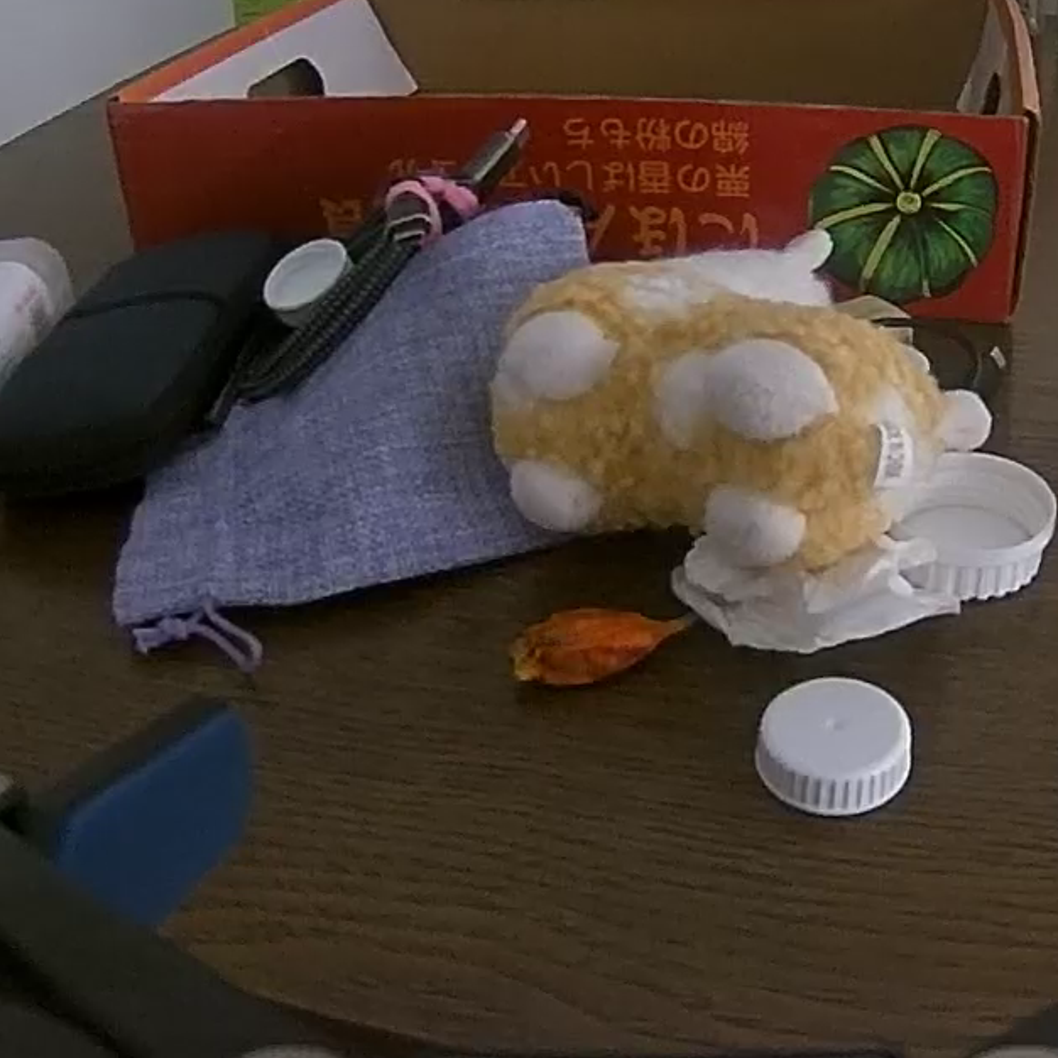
1. If you packed items into a bag while scanning the picture left to right, would the white cap seen at (834, 746) go in after the orange dried petal?
yes
2. From the middle of the image, which direction, left or right, should a sideways sweep go so that it meets the yellow plush toy on its way to the border?
right
3. To bring the white cap seen at (834, 746) toward the orange dried petal, should the gripper drag it rightward in the image?
no
